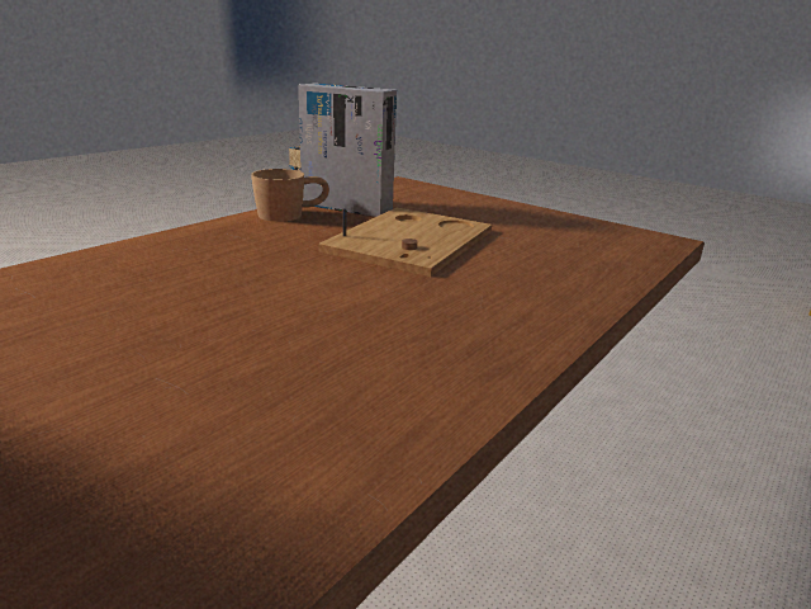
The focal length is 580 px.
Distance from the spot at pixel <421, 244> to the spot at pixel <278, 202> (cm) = 21.9 cm
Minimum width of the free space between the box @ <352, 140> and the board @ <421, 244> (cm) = 1.0 cm
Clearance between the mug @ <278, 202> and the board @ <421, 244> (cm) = 8.7 cm
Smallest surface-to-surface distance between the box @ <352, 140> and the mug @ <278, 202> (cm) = 1.2 cm
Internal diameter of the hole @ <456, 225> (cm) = 4.9 cm
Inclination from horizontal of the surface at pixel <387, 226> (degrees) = 0°
